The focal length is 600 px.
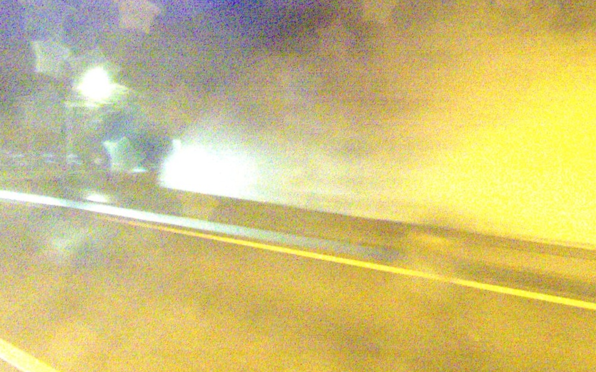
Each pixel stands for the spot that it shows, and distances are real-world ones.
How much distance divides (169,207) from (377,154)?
238 inches

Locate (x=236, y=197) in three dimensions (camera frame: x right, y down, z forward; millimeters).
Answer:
(-1113, 193, 11226)

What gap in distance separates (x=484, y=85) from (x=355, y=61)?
229 centimetres

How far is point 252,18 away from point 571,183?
718cm

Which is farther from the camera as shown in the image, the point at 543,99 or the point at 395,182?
the point at 395,182

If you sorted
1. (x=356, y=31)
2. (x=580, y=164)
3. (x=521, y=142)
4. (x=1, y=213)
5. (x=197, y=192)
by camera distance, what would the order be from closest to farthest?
(x=580, y=164) < (x=521, y=142) < (x=356, y=31) < (x=1, y=213) < (x=197, y=192)

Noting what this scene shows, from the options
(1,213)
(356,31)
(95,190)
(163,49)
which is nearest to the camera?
(356,31)

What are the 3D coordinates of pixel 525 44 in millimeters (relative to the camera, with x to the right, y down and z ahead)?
(2695, -1620, 6772)

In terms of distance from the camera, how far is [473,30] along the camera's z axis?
7288 millimetres

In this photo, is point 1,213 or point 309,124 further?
point 1,213

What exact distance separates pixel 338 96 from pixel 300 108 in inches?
36.5

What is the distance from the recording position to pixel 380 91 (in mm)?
8604

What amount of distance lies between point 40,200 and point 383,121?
736 centimetres

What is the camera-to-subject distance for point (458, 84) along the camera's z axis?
755 cm

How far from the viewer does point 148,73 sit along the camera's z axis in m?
50.2

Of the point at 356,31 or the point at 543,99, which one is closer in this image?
the point at 543,99

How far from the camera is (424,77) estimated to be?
797 centimetres

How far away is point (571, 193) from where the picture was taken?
6.42m

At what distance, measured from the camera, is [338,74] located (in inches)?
362

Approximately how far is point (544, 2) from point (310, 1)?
157 inches

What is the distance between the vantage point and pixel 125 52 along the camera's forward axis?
51.6 meters

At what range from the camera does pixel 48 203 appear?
38.8 ft

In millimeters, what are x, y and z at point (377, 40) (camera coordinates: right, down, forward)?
(1163, -2078, 8515)
